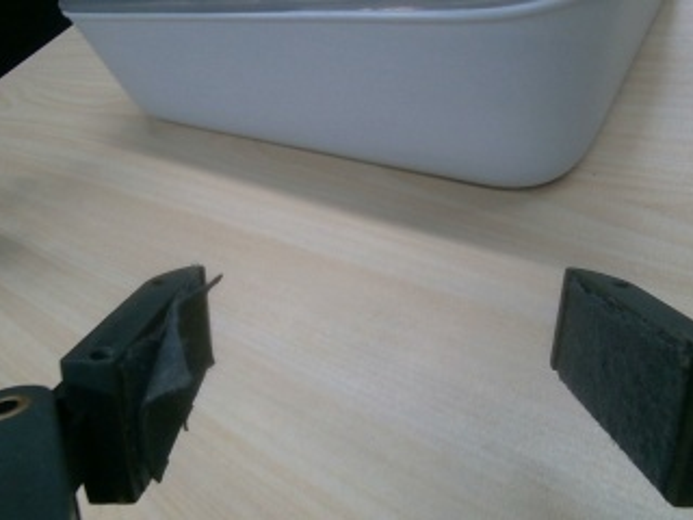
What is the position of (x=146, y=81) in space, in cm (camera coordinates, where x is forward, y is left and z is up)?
(27.9, 12.0, 10.7)

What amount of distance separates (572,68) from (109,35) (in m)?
0.237

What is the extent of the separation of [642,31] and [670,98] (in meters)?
0.032

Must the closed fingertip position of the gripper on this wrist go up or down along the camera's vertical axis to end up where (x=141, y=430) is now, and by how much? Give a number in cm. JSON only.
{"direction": "down", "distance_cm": 1.9}

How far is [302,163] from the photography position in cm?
25.4

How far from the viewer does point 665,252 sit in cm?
17.0

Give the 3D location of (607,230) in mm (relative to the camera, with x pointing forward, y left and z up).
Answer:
(182, -100, 11)

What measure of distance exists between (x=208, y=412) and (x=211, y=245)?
0.087m

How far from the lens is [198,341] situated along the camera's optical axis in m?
0.090

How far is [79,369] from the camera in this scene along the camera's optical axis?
0.207ft

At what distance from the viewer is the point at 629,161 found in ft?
0.649

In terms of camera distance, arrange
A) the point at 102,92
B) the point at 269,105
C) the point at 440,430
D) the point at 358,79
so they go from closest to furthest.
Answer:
the point at 440,430
the point at 358,79
the point at 269,105
the point at 102,92

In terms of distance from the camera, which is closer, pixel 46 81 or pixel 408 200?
pixel 408 200

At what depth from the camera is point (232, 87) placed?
24.2 cm

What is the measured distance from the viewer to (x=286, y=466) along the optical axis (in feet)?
0.524

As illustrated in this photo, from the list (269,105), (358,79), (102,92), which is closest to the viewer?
(358,79)

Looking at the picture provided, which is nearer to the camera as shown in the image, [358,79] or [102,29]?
[358,79]

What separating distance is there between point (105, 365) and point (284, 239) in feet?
0.533

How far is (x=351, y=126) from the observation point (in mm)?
220

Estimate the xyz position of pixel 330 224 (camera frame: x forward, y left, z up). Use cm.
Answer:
(22.2, 0.8, 1.7)

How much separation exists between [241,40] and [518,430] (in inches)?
7.52

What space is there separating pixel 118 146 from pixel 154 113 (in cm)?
3.5

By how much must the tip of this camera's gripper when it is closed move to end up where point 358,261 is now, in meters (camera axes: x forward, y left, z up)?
(0.092, 0.001, 0.006)

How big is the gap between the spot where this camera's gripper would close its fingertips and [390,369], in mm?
68

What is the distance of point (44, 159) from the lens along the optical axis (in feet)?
1.091

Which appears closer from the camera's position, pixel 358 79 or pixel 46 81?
pixel 358 79

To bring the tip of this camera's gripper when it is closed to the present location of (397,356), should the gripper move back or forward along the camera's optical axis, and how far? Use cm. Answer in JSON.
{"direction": "forward", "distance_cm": 6.1}
